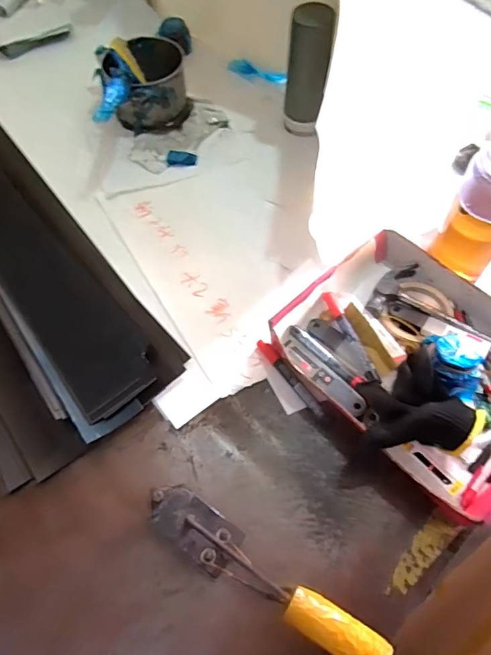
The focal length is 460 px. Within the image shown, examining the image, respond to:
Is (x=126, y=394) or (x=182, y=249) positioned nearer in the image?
(x=126, y=394)

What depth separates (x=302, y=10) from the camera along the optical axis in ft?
2.106

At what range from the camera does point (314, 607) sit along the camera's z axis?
1.387 ft

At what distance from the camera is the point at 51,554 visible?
1.614ft

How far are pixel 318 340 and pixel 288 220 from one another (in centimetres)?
21.5

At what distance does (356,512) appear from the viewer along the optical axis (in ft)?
1.638

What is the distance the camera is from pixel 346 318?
594mm

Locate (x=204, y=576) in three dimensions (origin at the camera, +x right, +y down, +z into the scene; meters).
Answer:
(-0.043, 0.261, 0.482)

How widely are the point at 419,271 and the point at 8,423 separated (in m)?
0.565

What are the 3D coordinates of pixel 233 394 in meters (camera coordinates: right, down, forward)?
(-0.016, 0.084, 0.577)

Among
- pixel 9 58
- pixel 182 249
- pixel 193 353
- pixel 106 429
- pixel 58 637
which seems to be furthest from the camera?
pixel 9 58

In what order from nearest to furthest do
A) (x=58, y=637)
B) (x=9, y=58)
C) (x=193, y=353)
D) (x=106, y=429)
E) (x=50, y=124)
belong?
(x=58, y=637) → (x=106, y=429) → (x=193, y=353) → (x=50, y=124) → (x=9, y=58)

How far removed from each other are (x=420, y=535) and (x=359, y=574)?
0.079 meters

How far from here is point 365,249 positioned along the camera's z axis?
0.608 m

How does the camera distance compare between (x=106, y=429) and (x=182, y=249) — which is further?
(x=182, y=249)

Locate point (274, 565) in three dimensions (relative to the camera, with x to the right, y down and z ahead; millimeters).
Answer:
(31, 251, 486)

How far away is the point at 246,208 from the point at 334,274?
0.204 meters

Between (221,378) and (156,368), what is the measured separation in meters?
0.082

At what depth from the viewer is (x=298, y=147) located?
2.556ft

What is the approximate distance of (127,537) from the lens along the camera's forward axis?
49.6 centimetres

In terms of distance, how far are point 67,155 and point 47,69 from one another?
11.19 inches

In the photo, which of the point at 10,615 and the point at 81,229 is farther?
the point at 81,229

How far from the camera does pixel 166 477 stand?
52.8 cm
